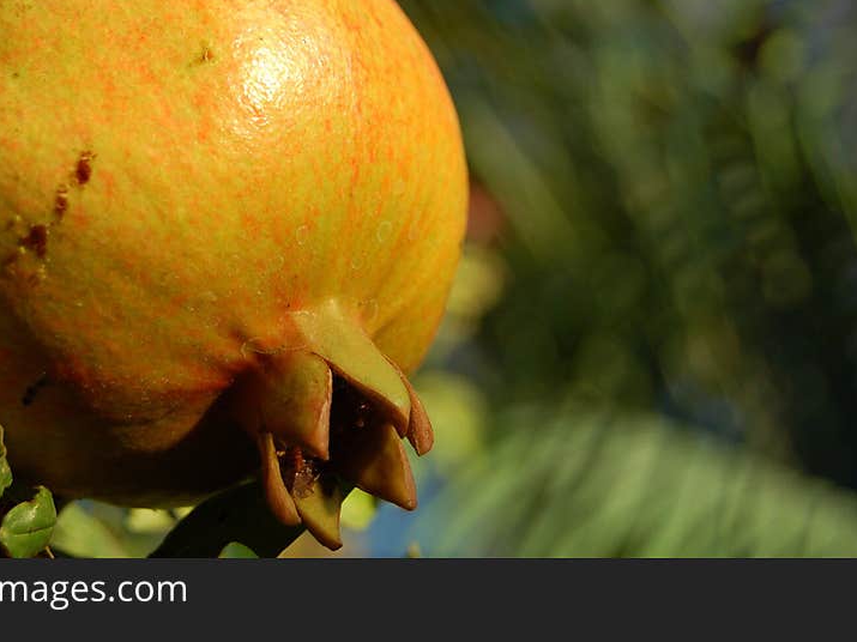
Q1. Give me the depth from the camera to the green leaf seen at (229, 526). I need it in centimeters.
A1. Roughly 30.7 centimeters from the viewpoint.

